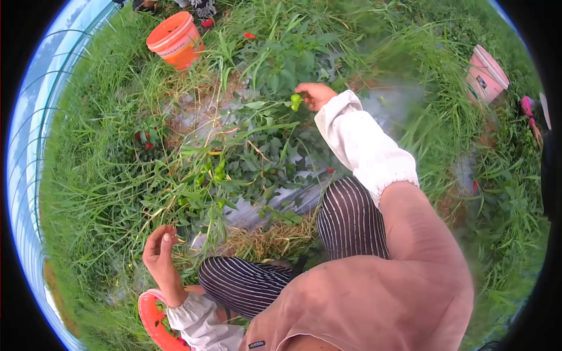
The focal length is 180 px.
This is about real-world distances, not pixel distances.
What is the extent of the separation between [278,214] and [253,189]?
0.486 ft

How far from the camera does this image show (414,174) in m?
0.253

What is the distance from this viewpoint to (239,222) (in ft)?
2.239

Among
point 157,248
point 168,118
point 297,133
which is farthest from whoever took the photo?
point 168,118

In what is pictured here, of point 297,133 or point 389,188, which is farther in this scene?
point 297,133

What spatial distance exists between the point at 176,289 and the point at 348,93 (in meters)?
0.556

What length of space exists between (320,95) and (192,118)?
0.715m

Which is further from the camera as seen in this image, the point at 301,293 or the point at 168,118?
the point at 168,118

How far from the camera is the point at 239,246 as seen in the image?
0.636 meters

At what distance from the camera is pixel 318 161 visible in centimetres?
64.1

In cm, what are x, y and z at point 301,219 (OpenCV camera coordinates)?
(7.1, 16.1, 65.4)

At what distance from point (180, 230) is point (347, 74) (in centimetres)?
107.6

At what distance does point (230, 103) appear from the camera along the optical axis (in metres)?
0.825

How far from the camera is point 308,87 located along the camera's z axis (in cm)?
42.1

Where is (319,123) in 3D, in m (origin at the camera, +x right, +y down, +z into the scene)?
(0.091, -0.130, 0.420)

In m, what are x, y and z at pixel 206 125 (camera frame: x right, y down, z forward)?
(-0.373, -0.249, 0.802)

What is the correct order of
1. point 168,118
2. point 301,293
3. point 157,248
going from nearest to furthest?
1. point 301,293
2. point 157,248
3. point 168,118

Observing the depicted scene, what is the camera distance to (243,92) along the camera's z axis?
0.814 meters

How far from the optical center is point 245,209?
26.71 inches

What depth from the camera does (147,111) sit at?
887 mm

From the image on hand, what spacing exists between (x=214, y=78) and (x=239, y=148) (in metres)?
0.466

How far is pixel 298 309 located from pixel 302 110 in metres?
0.512
